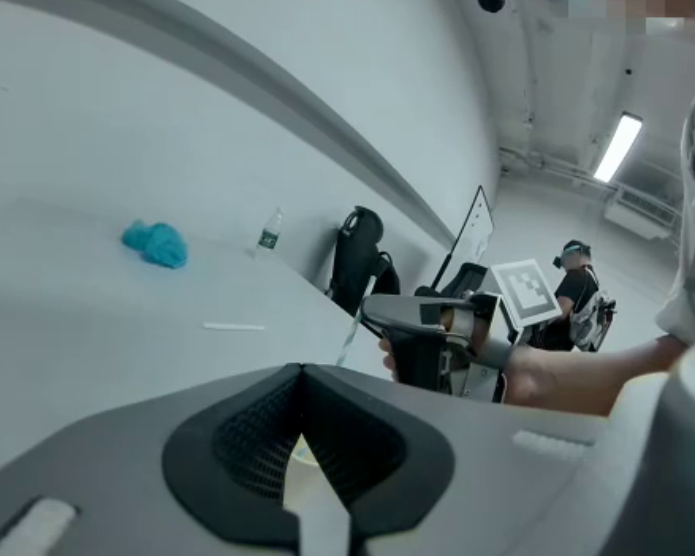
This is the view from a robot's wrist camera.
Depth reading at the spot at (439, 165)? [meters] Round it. 1.92 m
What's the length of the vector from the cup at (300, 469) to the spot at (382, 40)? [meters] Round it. 1.62 m
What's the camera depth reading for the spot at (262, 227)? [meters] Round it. 1.13 m
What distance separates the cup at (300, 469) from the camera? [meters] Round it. 0.17 m
